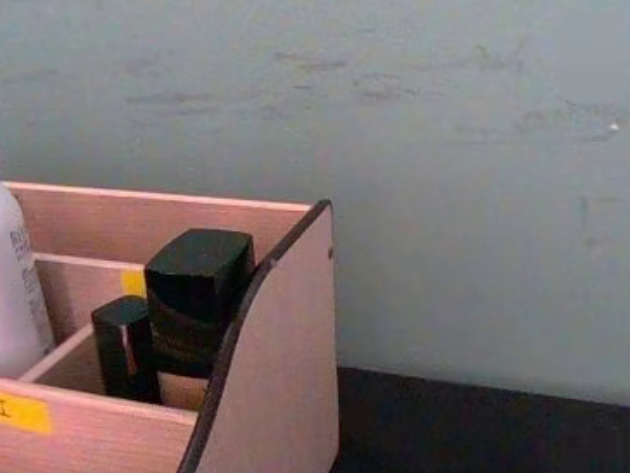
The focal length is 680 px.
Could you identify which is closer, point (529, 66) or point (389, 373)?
point (529, 66)

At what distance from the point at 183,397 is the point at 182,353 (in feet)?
0.061

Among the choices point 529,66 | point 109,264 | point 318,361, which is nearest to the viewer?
point 109,264

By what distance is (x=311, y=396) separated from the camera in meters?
0.298

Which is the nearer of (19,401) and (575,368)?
(19,401)

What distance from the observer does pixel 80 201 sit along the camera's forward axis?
336mm

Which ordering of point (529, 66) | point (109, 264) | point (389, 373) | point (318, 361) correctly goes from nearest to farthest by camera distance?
point (109, 264) < point (318, 361) < point (529, 66) < point (389, 373)

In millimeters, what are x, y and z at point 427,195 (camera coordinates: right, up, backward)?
(62, 22, -379)

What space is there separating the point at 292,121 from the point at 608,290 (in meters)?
0.198

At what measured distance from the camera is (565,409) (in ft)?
1.206

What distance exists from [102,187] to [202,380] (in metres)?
0.248

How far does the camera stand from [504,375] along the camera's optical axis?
406 mm

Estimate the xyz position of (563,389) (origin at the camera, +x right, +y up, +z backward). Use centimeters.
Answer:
(14.9, -9.2, -39.7)

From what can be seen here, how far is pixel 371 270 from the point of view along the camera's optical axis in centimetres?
40.7

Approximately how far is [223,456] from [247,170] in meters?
0.223

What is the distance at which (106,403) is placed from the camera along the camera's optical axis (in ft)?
0.729

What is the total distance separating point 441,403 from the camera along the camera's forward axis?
0.381 meters

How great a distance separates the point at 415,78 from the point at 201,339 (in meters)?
0.196

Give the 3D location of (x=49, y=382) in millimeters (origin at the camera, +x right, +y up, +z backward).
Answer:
(-100, -55, -256)

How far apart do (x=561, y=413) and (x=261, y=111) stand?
0.238 m

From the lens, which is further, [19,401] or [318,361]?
[318,361]

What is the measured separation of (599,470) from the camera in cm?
32.3

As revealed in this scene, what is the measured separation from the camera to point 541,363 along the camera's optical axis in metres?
0.395
